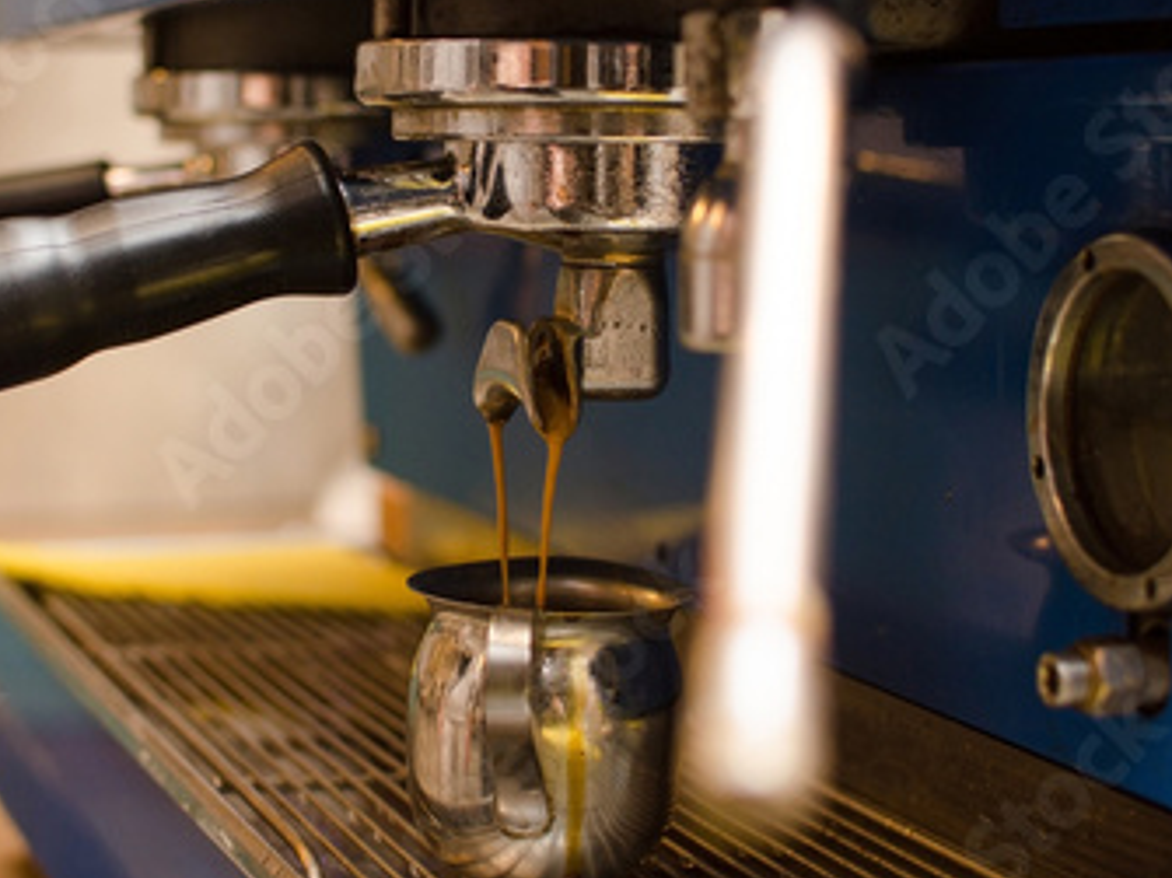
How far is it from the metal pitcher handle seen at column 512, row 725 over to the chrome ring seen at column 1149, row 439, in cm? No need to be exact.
14 centimetres
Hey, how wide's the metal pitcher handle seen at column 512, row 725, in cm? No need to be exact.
1 centimetre
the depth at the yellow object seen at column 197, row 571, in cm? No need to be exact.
101 centimetres
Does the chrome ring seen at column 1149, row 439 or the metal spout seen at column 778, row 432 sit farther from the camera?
The chrome ring
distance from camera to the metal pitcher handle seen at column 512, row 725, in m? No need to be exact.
0.63 metres
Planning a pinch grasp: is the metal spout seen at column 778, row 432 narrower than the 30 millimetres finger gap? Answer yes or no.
Yes
